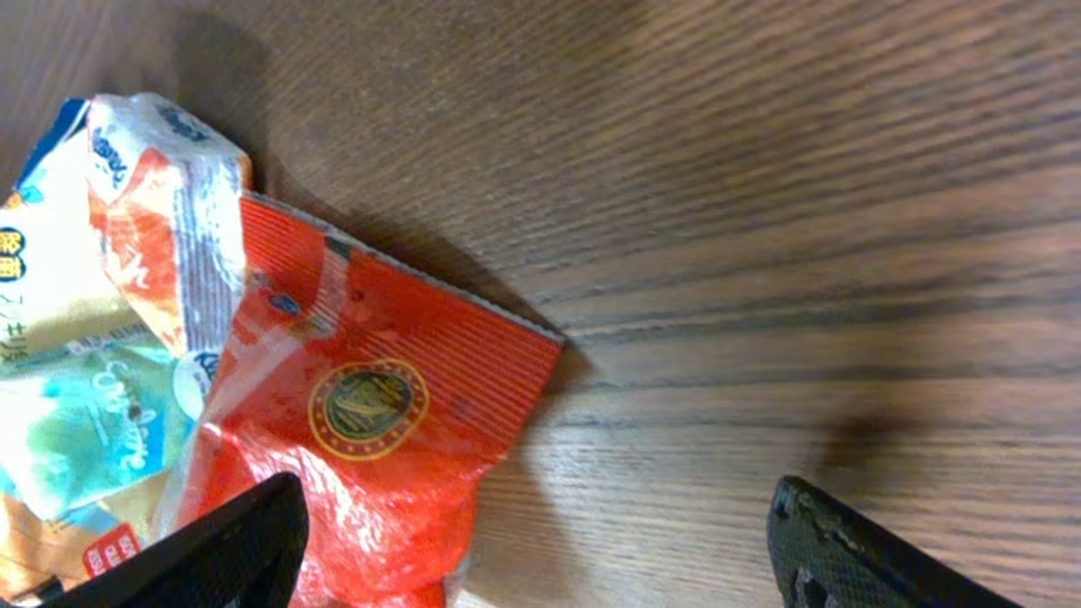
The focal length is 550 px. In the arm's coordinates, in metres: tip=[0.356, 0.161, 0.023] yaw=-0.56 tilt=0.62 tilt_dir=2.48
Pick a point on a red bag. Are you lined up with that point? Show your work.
Red bag: at (384, 374)
Going straight down, the gripper lands at: (623, 417)
Gap right in the picture ≈ -0.054 m
Gap up in the picture ≈ 0.003 m
Picture right, in the arm's axes = (cos(yaw), sin(yaw)) = (cos(-0.56), sin(-0.56)) = (0.847, -0.531)
Picture up, in the arm's axes = (-sin(yaw), cos(yaw)) = (0.531, 0.847)
Move = gap right × picture right + gap up × picture up = -0.054 × (0.847, -0.531) + 0.003 × (0.531, 0.847) = (-0.044, 0.031) m
Goal = tip + move = (0.356, 0.161) + (-0.044, 0.031) = (0.312, 0.192) m
Length of the move = √((-0.044)² + 0.031²) = 0.054 m
Lined up (within 0.02 m)? 0.054 ≥ 0.02, so no
